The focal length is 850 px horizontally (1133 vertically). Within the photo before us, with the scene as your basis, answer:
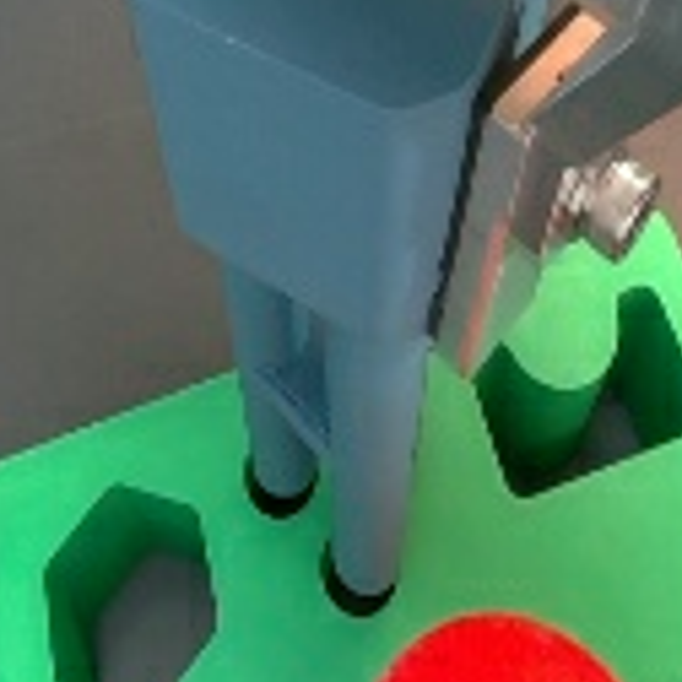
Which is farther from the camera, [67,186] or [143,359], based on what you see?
[67,186]

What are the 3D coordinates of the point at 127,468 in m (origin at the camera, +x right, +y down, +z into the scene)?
(-0.066, 0.029, 0.256)

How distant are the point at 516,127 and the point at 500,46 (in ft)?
0.037

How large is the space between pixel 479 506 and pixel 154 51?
6.21 inches

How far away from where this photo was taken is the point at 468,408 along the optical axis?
0.854 ft

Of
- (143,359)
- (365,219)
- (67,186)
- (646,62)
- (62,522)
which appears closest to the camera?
(646,62)

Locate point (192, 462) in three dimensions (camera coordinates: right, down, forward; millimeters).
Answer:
(-46, 28, 256)

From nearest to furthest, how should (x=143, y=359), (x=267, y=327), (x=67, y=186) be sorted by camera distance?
(x=267, y=327)
(x=143, y=359)
(x=67, y=186)

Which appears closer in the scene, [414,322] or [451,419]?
[414,322]

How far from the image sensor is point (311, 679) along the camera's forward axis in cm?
23.3

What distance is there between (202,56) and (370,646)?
152 mm

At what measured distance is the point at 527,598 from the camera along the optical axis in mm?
240

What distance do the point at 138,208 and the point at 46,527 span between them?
13.1cm

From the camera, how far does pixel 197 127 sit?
12.9 cm

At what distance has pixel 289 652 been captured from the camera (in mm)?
235

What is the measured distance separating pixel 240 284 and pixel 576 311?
13.3cm

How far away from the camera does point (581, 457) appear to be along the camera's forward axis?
0.301 meters

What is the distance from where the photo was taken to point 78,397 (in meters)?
0.319

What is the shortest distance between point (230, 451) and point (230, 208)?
0.127 m

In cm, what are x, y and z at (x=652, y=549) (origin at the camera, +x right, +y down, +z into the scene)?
(8.6, 4.3, 24.4)

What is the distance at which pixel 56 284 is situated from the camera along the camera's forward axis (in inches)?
13.30

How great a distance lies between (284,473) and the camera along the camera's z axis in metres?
0.226

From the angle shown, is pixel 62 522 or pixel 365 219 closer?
pixel 365 219
